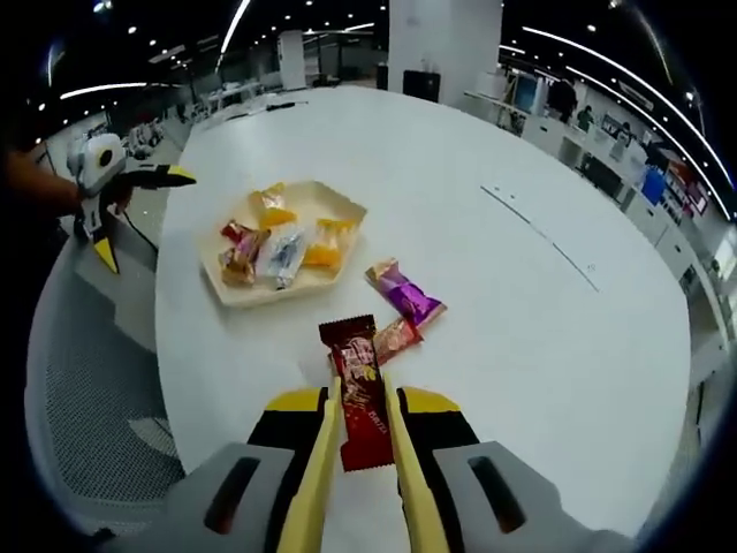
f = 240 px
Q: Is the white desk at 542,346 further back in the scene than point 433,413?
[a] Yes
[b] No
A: a
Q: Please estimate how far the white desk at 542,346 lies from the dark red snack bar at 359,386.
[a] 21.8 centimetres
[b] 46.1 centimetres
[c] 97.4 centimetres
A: a
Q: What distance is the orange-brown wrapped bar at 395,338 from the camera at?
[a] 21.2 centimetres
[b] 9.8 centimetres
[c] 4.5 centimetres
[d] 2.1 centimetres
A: a
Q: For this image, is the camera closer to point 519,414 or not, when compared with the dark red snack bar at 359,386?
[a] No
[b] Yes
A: a
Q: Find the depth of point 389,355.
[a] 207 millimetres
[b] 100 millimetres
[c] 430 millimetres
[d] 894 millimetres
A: a
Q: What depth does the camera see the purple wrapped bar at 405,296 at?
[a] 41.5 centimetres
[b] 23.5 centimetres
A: b
